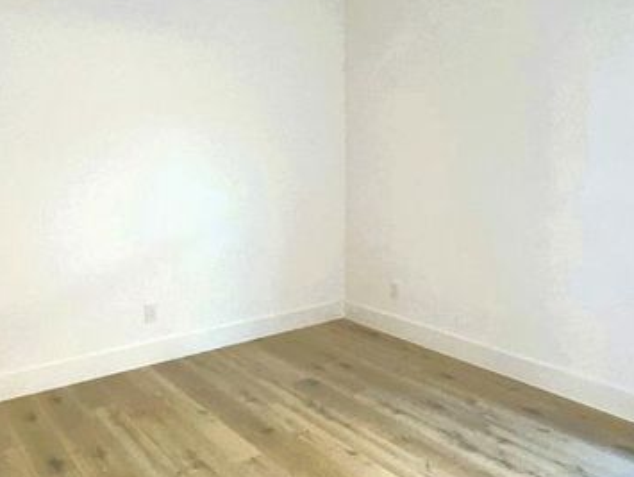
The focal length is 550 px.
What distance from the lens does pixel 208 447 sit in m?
2.57

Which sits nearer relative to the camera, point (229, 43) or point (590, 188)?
point (590, 188)

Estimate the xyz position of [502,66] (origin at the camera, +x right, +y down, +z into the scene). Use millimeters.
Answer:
(1067, -986, 3122)

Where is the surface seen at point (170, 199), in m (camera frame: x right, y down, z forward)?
(-0.93, -0.26, 3.53)

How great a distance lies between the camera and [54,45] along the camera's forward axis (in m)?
3.01

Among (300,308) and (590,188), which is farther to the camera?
(300,308)

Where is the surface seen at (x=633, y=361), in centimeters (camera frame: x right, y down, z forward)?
(156, 61, 273)

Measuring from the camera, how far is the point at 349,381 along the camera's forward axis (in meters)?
3.28

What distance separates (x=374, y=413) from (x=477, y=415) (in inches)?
20.8

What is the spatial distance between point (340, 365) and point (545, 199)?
5.21ft

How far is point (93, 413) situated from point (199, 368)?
2.36 feet

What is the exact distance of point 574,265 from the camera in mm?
2927

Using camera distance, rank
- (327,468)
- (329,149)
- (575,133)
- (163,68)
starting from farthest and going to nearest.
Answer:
(329,149), (163,68), (575,133), (327,468)

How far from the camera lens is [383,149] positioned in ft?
13.0

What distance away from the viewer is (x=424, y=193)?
3.70 metres

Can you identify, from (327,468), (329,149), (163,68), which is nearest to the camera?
(327,468)

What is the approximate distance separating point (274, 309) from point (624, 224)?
2.40 metres

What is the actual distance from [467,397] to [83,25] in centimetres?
297

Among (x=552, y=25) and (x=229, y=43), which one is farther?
(x=229, y=43)

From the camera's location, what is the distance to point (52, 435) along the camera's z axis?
2704 millimetres

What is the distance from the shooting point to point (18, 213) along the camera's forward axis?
9.89 ft

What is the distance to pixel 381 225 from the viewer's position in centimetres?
408

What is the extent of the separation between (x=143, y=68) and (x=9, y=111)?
783 mm
